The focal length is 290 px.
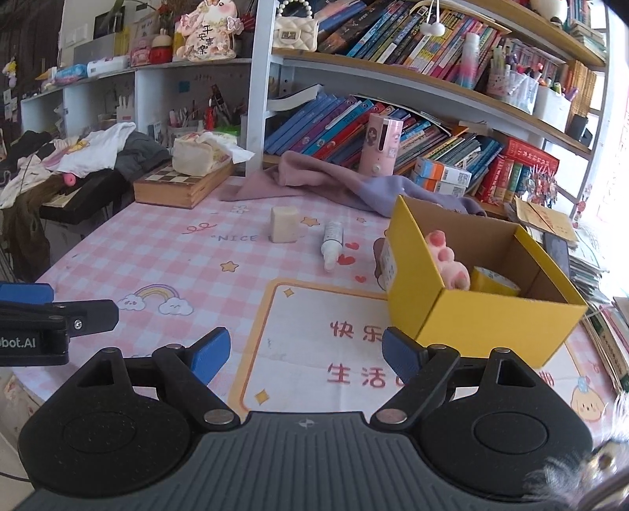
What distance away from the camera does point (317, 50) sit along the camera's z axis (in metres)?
0.591

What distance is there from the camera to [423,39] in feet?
1.737

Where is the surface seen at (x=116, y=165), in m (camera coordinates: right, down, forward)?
(-0.475, -0.245, 0.608)

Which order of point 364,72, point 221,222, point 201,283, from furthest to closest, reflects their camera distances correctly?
point 364,72 → point 221,222 → point 201,283

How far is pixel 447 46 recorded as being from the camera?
0.523 metres

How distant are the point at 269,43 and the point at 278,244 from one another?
1.545ft

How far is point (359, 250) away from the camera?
496 mm

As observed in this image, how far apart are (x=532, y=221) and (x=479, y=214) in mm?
140

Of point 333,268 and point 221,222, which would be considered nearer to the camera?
point 333,268

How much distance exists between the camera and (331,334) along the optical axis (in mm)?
335

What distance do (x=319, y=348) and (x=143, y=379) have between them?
0.857 ft

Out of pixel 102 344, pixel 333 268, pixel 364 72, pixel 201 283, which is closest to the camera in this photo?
pixel 102 344

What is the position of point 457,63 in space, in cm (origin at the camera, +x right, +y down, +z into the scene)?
(38.8, -50.3, 54.4)

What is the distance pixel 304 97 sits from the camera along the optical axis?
638 mm

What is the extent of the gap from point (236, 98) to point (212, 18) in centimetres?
36.5

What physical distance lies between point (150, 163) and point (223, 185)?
23.7 centimetres

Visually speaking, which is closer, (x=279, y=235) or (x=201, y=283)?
(x=201, y=283)

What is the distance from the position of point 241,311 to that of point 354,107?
23.14 inches

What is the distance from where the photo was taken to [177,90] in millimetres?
874

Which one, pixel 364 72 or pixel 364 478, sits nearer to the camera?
pixel 364 478

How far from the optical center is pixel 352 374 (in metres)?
0.291

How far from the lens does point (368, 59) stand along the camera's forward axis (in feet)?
1.935

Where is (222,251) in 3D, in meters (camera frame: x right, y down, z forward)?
(-0.126, -0.016, 0.446)
